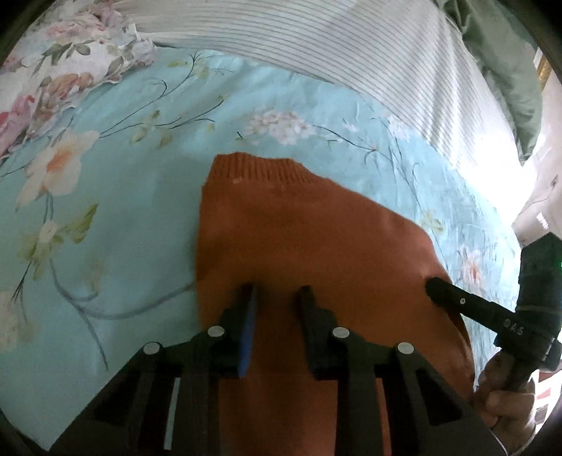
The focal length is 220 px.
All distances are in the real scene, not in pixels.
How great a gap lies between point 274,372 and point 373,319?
67 millimetres

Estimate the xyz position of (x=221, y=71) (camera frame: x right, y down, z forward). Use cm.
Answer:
(-7.5, -22.1, 22.1)

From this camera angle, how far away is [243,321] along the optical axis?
86 mm

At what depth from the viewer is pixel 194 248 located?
12.8cm

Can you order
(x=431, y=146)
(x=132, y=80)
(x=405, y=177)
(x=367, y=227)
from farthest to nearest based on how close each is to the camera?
(x=431, y=146)
(x=405, y=177)
(x=132, y=80)
(x=367, y=227)

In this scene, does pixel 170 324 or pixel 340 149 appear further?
pixel 340 149

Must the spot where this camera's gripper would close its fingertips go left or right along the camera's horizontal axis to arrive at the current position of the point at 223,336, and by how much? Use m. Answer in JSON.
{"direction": "left", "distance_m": 0.020}

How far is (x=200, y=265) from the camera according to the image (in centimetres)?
12.1

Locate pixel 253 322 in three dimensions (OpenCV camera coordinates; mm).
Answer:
(-11, 40, 96)

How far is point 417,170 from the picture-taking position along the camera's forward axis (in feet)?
0.930

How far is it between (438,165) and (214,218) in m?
0.436

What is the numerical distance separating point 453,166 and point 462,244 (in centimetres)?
23.7

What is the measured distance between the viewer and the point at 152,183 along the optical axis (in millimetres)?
138

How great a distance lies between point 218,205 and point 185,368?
0.098m

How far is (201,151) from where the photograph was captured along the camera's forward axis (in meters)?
0.162

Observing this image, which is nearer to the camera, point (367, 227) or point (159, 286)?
point (159, 286)

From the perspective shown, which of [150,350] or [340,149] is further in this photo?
[340,149]

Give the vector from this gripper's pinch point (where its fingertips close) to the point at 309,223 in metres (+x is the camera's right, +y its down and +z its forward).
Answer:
(0.022, -0.043, 0.009)

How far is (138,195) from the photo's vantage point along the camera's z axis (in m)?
0.130

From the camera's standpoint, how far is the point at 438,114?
0.288m

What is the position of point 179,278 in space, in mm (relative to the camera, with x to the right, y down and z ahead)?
(-58, 25, 118)

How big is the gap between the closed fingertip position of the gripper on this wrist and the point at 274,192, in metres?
0.066

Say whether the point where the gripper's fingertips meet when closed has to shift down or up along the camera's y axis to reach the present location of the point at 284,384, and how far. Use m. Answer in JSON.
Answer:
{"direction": "down", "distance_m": 0.041}

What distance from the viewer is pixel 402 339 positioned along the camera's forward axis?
0.115 metres

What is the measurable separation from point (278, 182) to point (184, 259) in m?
0.082

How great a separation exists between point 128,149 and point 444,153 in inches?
22.07

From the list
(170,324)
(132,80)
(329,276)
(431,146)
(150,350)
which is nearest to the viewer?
(150,350)
